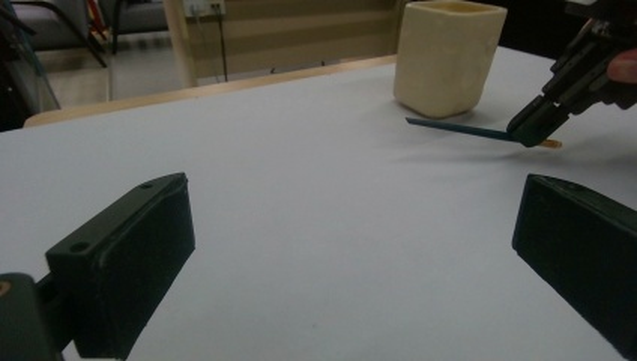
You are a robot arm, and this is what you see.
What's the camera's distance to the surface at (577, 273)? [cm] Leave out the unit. 7.4
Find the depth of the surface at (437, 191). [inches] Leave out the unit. 10.3
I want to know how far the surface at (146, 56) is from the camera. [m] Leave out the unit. 3.035
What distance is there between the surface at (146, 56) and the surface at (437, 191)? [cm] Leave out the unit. 345.5
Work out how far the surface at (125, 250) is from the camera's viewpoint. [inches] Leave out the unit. 2.5
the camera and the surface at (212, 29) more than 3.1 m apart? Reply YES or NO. NO
